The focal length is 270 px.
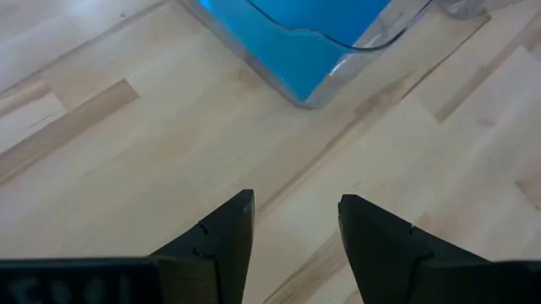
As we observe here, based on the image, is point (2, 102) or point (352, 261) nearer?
point (352, 261)

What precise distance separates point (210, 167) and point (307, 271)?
12.1cm

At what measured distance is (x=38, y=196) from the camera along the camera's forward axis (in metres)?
0.209

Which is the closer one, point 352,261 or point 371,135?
point 352,261

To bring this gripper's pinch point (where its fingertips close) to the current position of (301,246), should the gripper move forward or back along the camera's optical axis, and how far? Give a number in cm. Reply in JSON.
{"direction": "forward", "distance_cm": 12.6}

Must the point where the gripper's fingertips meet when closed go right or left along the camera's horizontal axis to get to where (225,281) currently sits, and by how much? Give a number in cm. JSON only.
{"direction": "left", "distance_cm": 2.2}

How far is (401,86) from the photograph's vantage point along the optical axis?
0.978ft

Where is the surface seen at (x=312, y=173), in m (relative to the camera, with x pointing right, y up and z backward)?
(0.037, -0.017, -0.254)

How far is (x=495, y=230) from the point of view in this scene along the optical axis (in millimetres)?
276

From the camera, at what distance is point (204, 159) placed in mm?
239

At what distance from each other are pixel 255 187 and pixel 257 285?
8.1 centimetres

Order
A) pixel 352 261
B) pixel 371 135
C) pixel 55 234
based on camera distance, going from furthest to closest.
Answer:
pixel 371 135 > pixel 55 234 > pixel 352 261

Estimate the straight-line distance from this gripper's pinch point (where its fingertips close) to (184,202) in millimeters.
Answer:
146

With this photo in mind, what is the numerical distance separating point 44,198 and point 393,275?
0.251m

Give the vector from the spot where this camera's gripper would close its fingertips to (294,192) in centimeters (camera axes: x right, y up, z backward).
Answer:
(0.9, -1.5, -13.7)

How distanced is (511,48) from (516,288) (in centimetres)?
43.8

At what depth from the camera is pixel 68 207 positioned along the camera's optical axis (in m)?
0.211

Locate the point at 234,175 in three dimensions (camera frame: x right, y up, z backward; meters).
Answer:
(-0.034, -0.018, -0.240)

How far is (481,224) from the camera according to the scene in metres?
0.275

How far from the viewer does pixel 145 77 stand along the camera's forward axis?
0.250 m

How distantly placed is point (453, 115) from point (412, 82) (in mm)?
59

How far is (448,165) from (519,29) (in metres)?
0.239

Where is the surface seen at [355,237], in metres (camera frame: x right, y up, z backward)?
(0.027, -0.027, -0.089)

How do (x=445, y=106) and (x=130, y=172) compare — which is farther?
(x=445, y=106)

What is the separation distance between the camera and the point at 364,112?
280 millimetres

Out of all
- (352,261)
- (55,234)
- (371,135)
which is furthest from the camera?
(371,135)

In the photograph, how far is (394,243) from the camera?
0.067 m
